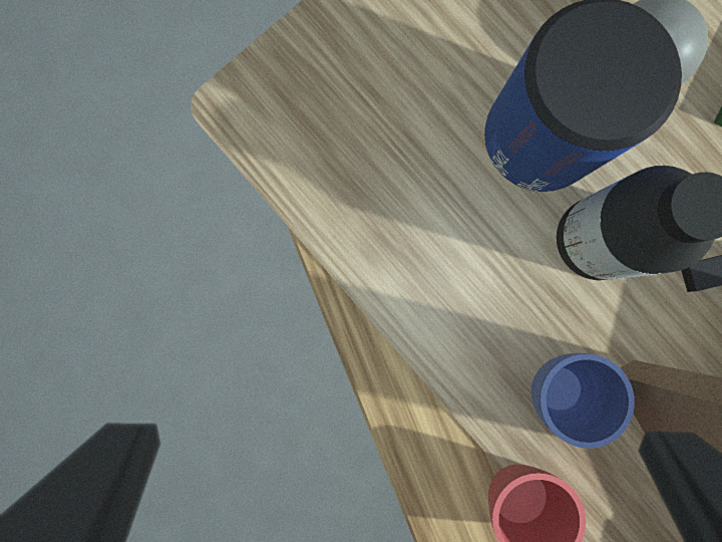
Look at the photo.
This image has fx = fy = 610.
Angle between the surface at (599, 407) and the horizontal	78°
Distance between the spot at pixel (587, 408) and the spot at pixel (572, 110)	19 cm
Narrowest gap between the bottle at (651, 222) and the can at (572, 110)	1 cm
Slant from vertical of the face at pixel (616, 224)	29°
